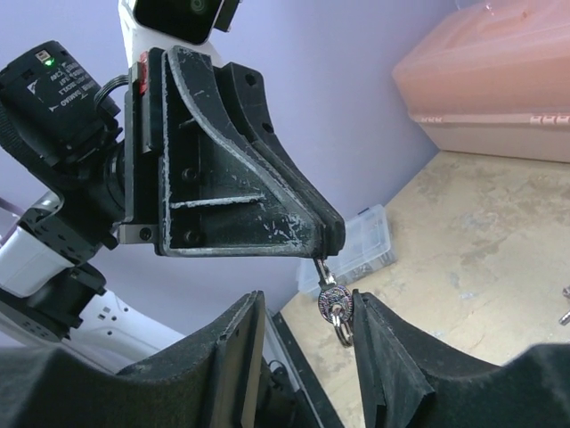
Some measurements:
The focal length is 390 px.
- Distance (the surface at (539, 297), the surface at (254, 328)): 0.477 m
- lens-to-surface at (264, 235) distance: 0.159 m
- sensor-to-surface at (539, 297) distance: 0.452 m
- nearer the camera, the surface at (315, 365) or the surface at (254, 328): The surface at (254, 328)
